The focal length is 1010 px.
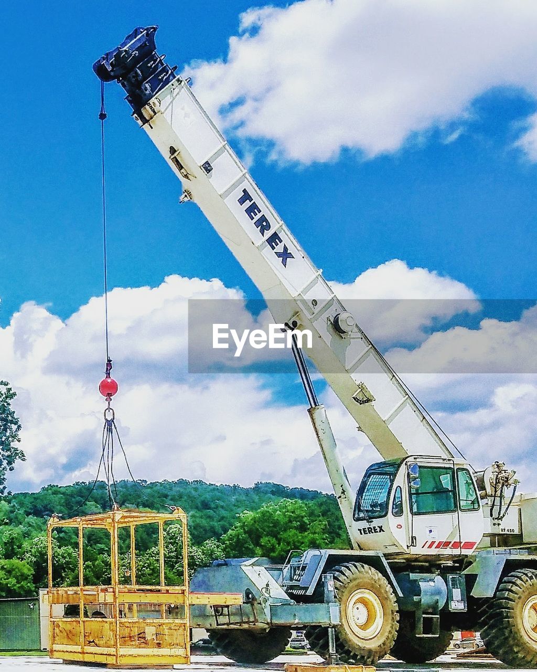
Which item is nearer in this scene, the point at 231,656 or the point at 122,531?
the point at 231,656

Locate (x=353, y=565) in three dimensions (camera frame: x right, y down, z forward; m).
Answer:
(1.25, 3.36, 14.84)

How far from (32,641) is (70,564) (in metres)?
9.65

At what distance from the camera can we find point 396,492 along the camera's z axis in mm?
15586

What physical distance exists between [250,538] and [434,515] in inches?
1126

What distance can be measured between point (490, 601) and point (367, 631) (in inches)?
99.0

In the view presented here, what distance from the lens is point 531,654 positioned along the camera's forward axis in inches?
615

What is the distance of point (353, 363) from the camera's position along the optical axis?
17328 millimetres

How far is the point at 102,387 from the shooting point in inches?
626

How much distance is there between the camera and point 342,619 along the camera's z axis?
14.3m

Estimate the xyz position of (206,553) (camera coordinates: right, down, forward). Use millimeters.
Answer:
(-2564, 9025, 42125)

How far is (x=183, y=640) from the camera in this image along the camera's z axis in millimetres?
13781

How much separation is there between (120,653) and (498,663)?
7984 mm

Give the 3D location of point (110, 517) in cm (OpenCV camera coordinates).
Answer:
(-215, 247, 1377)

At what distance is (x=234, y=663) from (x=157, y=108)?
928cm

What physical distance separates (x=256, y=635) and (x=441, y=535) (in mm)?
3348

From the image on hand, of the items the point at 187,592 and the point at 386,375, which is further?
the point at 386,375

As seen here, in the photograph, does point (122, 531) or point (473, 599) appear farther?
point (122, 531)

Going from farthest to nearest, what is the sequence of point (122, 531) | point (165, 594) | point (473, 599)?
point (122, 531) → point (473, 599) → point (165, 594)

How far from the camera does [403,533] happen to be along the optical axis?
15.4 meters

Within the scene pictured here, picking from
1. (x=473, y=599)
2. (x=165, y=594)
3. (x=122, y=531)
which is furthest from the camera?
(x=122, y=531)

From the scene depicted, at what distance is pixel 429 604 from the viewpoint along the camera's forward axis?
15.6m

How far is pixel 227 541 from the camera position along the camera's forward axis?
142 feet
